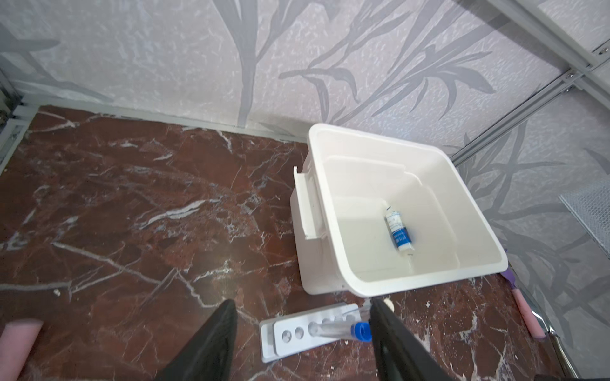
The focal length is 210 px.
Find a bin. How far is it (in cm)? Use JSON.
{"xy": [379, 140], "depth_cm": 38.3}
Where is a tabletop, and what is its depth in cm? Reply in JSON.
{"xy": [132, 197], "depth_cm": 34.2}
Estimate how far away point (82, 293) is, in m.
0.268
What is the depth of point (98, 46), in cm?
34.5
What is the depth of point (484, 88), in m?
0.590
